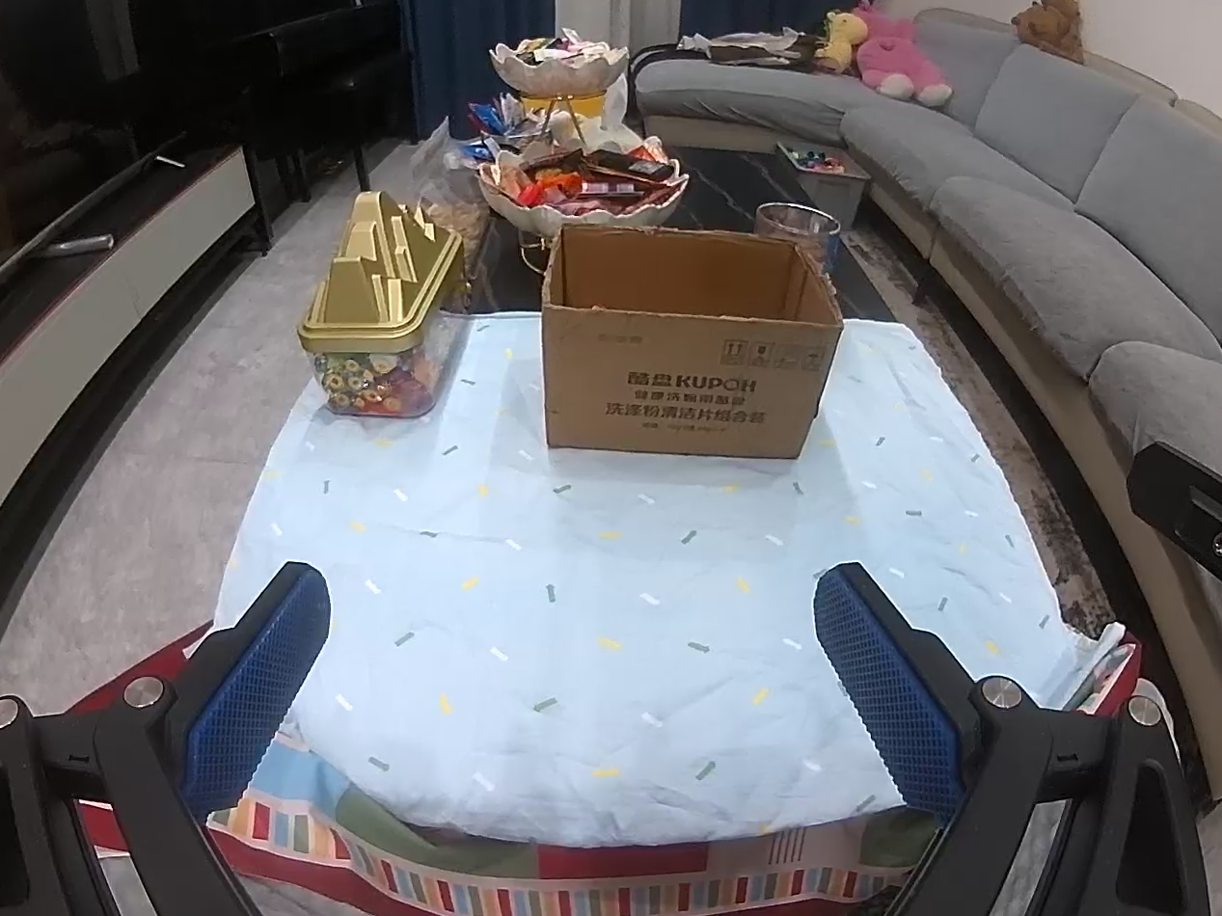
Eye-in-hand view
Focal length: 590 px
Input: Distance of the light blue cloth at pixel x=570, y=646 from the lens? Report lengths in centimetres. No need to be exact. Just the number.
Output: 39
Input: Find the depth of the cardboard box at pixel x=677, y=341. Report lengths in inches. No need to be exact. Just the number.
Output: 17
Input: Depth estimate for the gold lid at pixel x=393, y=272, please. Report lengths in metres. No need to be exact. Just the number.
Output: 0.53
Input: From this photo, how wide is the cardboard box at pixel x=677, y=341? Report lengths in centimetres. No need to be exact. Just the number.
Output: 23
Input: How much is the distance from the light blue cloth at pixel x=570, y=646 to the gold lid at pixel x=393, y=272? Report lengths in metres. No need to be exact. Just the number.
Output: 0.36
